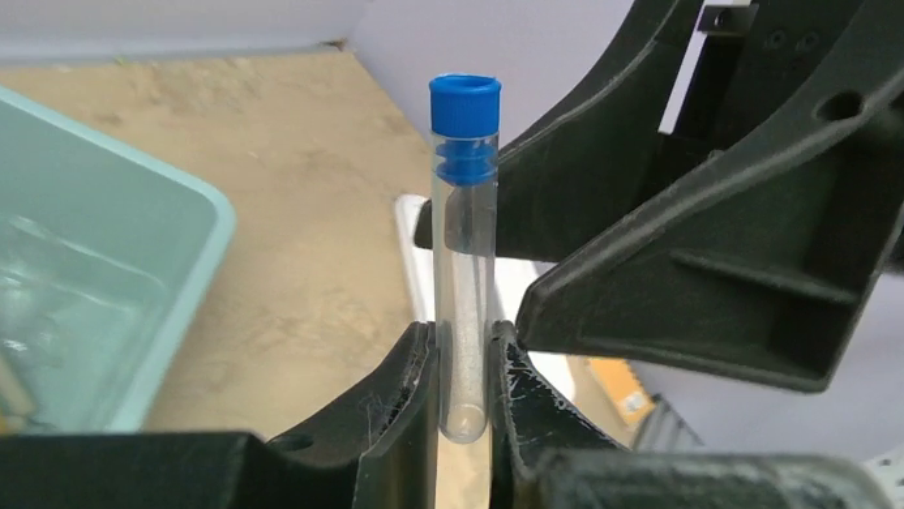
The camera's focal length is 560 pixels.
| the blue-capped tube located at <462, 94> width, estimated | 1.2 cm |
| the teal bin located at <86, 234> or the blue-capped tube located at <462, 94> farther away | The teal bin |
